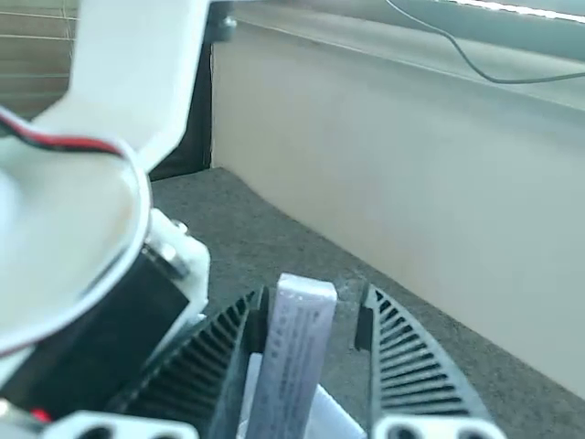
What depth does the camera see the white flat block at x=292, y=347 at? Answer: Maybe 11.6 centimetres.
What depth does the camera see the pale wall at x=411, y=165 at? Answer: Maybe 43.2 centimetres.
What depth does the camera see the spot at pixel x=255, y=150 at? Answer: Maybe 60.7 centimetres.
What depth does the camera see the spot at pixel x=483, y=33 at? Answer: Maybe 32.0 centimetres.
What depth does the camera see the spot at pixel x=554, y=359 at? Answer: Maybe 38.5 centimetres.
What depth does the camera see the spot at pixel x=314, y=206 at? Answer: Maybe 55.3 centimetres.
